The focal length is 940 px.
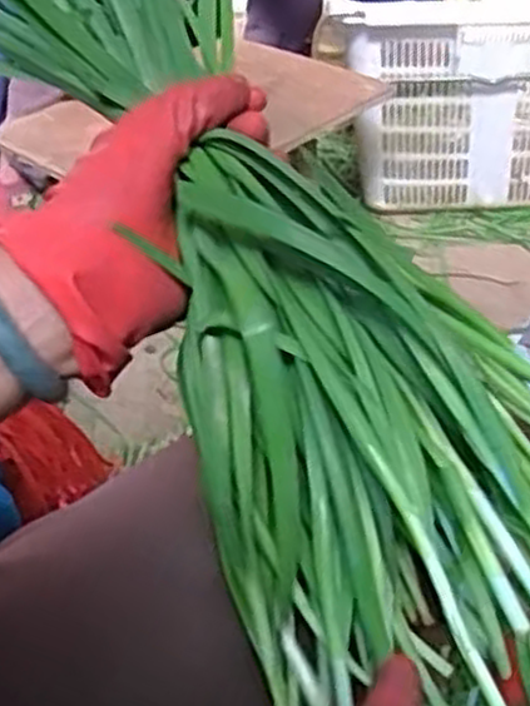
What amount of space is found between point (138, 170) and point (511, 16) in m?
1.045

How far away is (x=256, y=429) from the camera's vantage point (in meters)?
0.383

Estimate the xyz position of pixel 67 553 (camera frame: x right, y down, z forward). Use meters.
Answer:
(-0.091, 0.094, 0.448)

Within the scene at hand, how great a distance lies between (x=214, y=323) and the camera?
0.378 m

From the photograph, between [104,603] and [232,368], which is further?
[104,603]

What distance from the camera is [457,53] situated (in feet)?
4.237

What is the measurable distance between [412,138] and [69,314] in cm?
113.1

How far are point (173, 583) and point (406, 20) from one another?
1031 mm

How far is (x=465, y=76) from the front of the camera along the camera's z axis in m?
1.308

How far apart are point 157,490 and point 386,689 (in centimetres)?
15.3

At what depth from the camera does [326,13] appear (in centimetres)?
129.2

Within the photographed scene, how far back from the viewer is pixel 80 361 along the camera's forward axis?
1.235ft

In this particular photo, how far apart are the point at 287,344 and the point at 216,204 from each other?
0.202ft

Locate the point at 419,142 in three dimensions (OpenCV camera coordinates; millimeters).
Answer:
(233, -320, 1406)

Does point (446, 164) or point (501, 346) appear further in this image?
point (446, 164)

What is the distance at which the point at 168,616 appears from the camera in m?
0.427

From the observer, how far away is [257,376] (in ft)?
1.244

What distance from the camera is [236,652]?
0.421 m

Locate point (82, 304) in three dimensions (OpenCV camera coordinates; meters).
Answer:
(-0.067, -0.018, 0.358)

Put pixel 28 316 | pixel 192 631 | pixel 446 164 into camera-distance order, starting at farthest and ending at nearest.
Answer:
pixel 446 164 > pixel 192 631 > pixel 28 316

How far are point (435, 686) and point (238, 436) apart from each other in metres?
0.129

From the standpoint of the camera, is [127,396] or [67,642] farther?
[127,396]

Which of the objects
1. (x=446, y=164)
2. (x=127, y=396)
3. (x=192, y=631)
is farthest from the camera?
(x=446, y=164)
